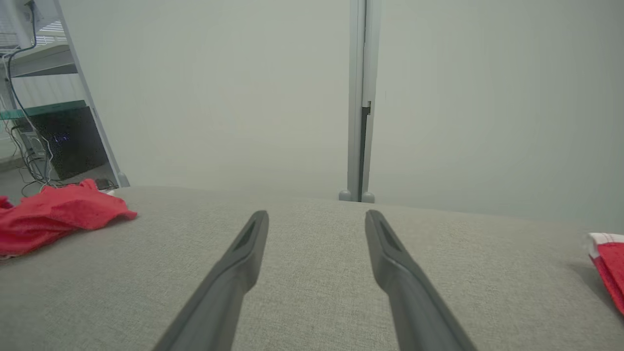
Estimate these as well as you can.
Operator: Find the distance between the spot at (x=71, y=319) and the camera. No need to be exact.
Robot: 21 cm
Operator: Would you say the spot at (x=341, y=241) or the spot at (x=132, y=71) is farther from the camera?
Robot: the spot at (x=132, y=71)
Operator: Work out whether the spot at (x=146, y=20) or the spot at (x=123, y=108) is the more distant one.
Robot: the spot at (x=123, y=108)
Operator: How far from the camera would you say the spot at (x=130, y=93) is? No need to be exact.
Robot: 81 cm
Operator: depth of the spot at (x=254, y=190)
No need to be exact.
Robot: 84 cm
Operator: How far from the spot at (x=132, y=71) is the spot at (x=130, y=93)? No need to be exact.
Robot: 8 cm
Operator: how far is it the spot at (x=71, y=319) to the spot at (x=341, y=241)
No need to be exact.
Robot: 28 cm
